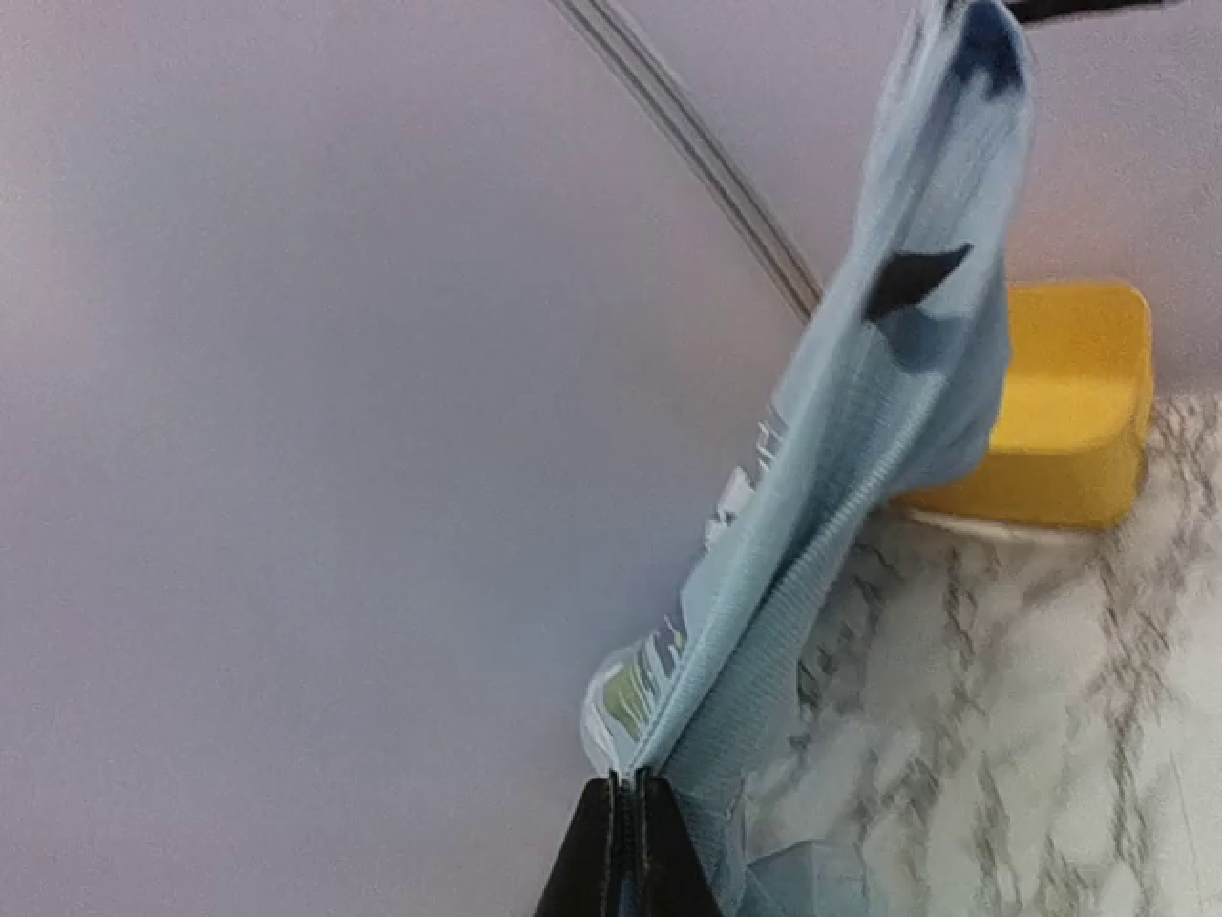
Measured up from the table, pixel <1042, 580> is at 0.0 cm.
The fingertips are 39.5 cm off the table.
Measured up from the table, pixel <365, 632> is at 32.4 cm.
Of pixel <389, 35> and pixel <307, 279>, pixel <389, 35> is higher.
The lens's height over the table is 47.0 cm.
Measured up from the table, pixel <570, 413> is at 29.8 cm.
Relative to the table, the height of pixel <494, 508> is 30.0 cm.
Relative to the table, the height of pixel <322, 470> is 42.3 cm.
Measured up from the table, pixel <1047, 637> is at 0.0 cm.
